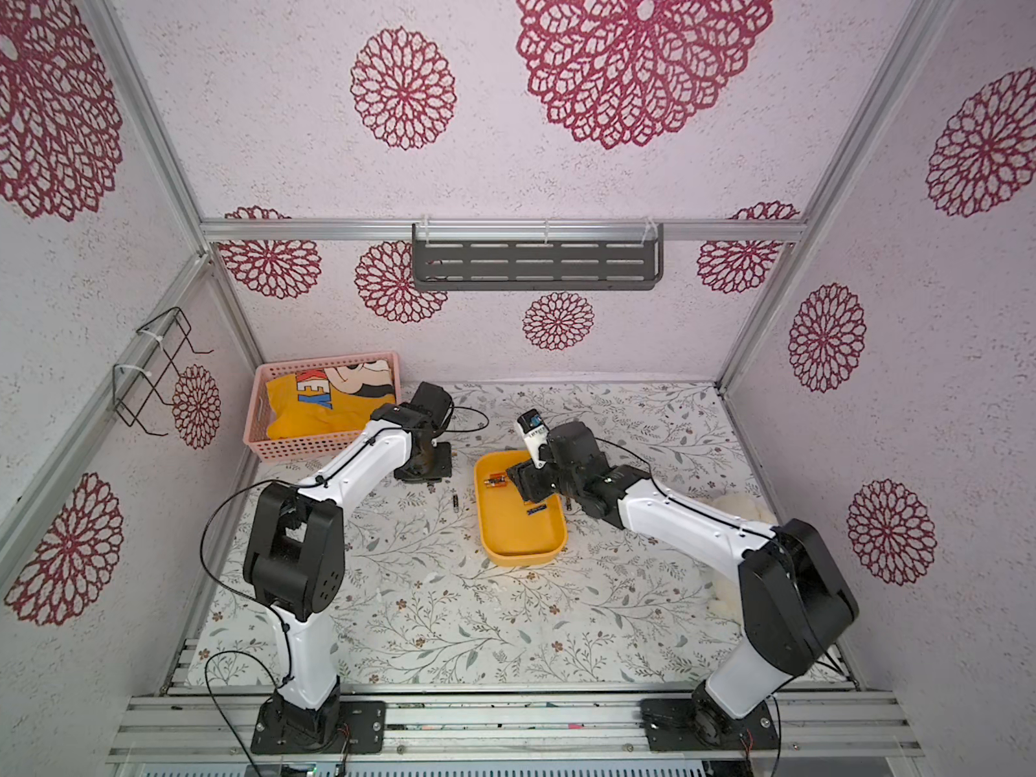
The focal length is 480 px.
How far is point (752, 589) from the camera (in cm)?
47.3
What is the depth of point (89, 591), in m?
0.702
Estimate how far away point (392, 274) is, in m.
1.046
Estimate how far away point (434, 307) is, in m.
1.113
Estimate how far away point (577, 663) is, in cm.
81.9
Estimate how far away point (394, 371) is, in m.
1.167
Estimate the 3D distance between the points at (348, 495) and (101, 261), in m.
0.559
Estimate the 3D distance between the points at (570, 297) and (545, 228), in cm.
21.2
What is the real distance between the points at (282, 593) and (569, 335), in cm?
89.5
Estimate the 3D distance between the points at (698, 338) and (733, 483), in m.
0.368
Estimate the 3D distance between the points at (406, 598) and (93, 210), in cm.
79.0
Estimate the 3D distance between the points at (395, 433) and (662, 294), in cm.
76.9
